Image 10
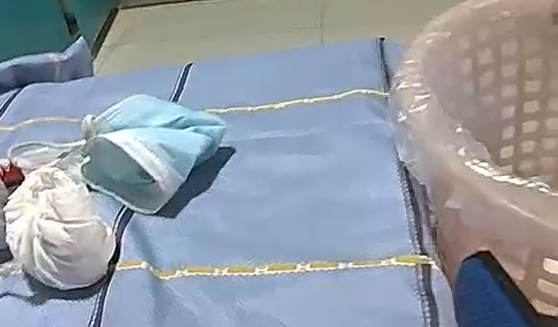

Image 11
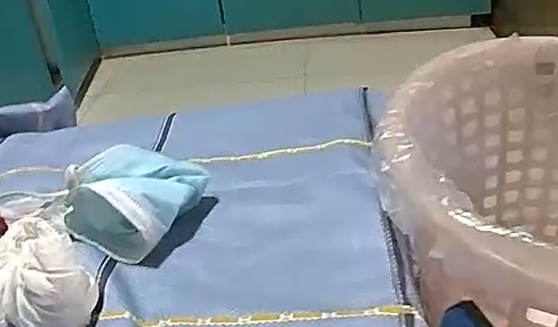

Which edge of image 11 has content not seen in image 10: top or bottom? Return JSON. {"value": "top"}
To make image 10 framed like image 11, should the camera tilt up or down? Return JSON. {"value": "up"}
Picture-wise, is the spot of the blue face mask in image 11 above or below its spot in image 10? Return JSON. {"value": "below"}
